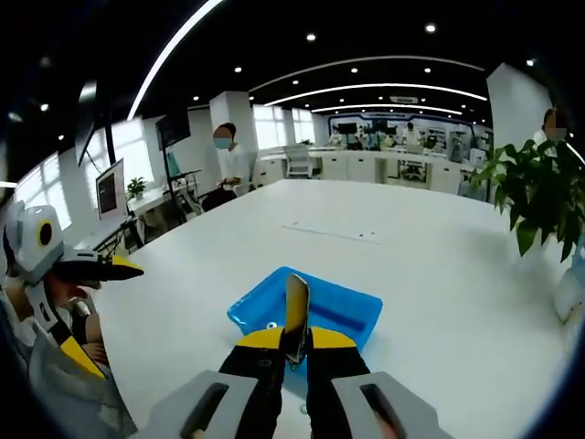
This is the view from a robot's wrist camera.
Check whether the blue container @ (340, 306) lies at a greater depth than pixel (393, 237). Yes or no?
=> no
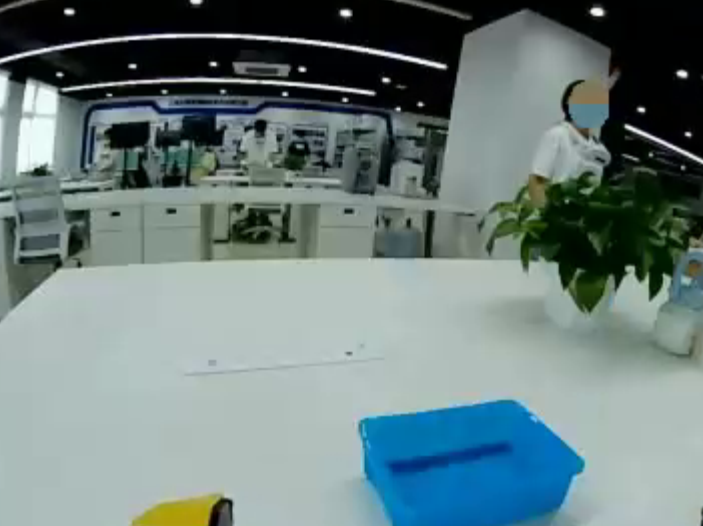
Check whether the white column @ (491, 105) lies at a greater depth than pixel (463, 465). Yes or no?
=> yes
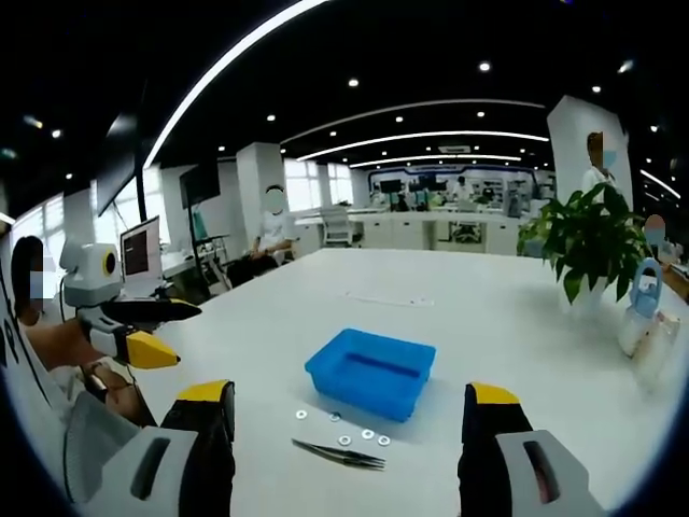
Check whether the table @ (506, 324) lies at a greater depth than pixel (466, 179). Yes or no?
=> no
